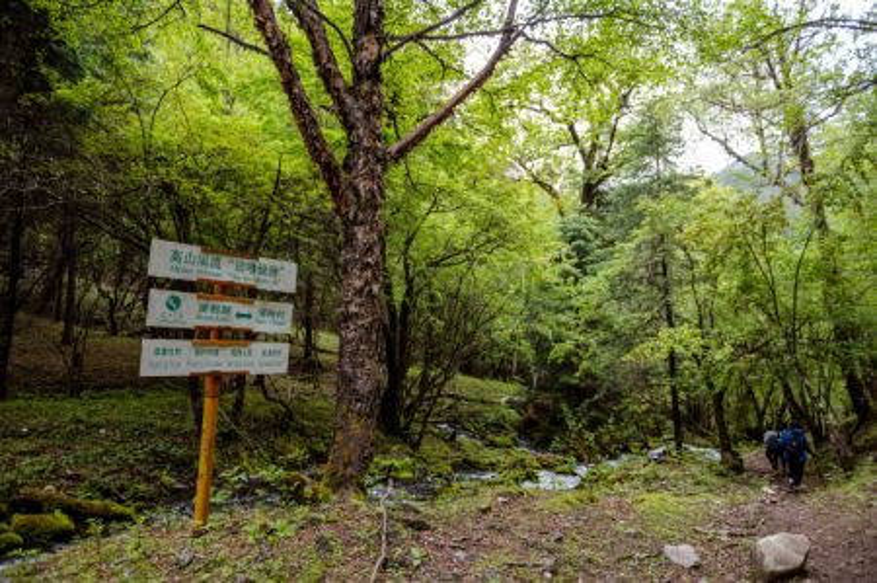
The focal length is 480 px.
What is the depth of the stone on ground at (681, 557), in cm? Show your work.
Edges: (663, 555), (699, 555)
Real size ~ 37.6 cm
Size in pixels = 699 - 663 = 36 px
Distance = focal length * real size / size in pixels = 480 * 37.6 / 36 = 501.3 cm
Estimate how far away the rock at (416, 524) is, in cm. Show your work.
Edges: (402, 523), (430, 525)
Real size ~ 27.0 cm
Size in pixels = sqrt((430 - 402)**2 + (525 - 523)**2) = 28 px
Distance = focal length * real size / size in pixels = 480 * 27.0 / 28 = 462.9 cm
